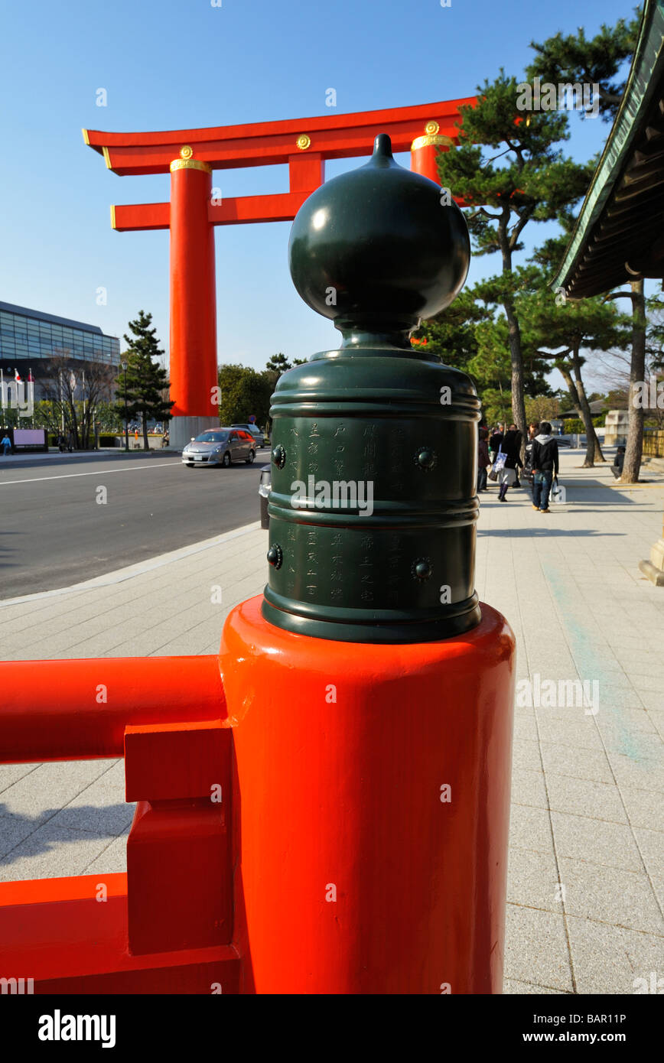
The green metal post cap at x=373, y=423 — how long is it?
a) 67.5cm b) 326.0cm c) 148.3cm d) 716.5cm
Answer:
a) 67.5cm
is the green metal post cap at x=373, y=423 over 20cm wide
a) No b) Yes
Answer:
b) Yes
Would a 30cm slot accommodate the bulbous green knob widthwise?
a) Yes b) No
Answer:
a) Yes
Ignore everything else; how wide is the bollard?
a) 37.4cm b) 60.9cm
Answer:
a) 37.4cm
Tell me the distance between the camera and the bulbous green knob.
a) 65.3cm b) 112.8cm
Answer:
b) 112.8cm
